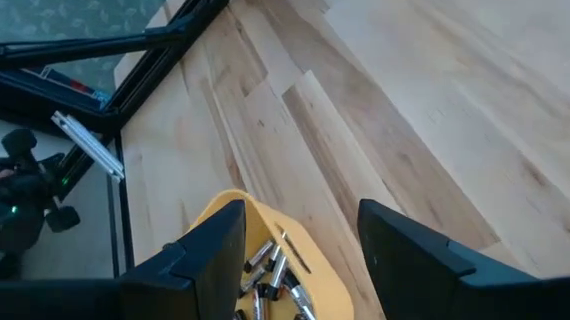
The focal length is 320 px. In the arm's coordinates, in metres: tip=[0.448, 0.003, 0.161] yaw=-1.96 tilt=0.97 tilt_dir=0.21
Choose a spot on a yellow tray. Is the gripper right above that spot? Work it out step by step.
Yellow tray: pixel (280, 267)
Where the gripper would land: (440, 252)
Gap right in the picture: about -0.128 m
Gap up in the picture: about -0.006 m
Picture right, in the arm's axes = (cos(yaw), sin(yaw)) = (cos(-1.96), sin(-1.96)) = (-0.379, -0.925)
Picture up, in the arm's axes = (-sin(yaw), cos(yaw)) = (0.925, -0.379)
Move = gap right * picture right + gap up * picture up = -0.128 * (-0.379, -0.925) + (-0.006) * (0.925, -0.379) = (0.043, 0.121) m
New position = tip + move = (0.448, 0.003) + (0.043, 0.121) = (0.491, 0.124) m
Distance to move = sqrt(0.043^2 + 0.121^2) = 0.128 m
Lined up (within 0.02 m)? 0.128 >= 0.02, so no
